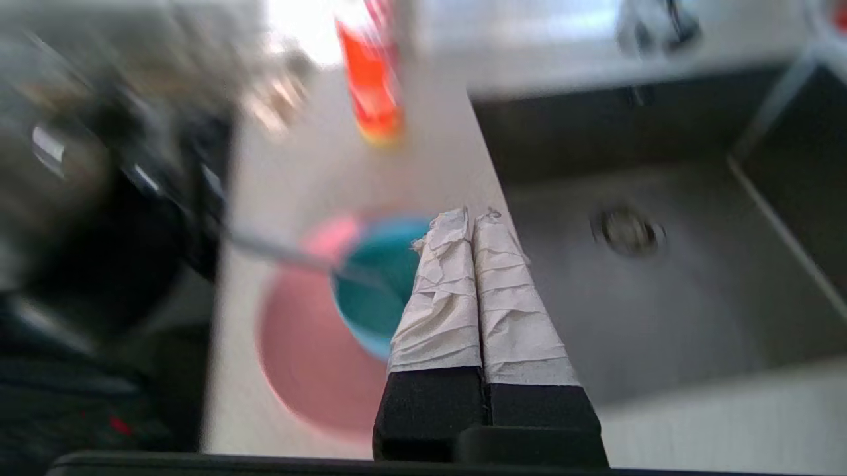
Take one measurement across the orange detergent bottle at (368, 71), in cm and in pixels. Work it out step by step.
Physical size ≈ 5.2 cm
Edge pixels: (347, 74), (396, 69)
Size in pixels = √((396 − 347)² + (74 − 69)²) = 49 px
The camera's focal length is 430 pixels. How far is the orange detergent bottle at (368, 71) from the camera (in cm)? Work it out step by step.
Depth = focal length × physical size ÷ size in pixels = 430 × 5.2 ÷ 49 = 45.6 cm
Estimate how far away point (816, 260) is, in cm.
63.9
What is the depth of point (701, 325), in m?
0.604
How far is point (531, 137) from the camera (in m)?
0.656
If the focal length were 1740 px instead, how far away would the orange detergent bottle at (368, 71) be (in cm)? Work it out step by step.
Depth = focal length × physical size ÷ size in pixels = 1740 × 5.2 ÷ 49 = 184.7 cm
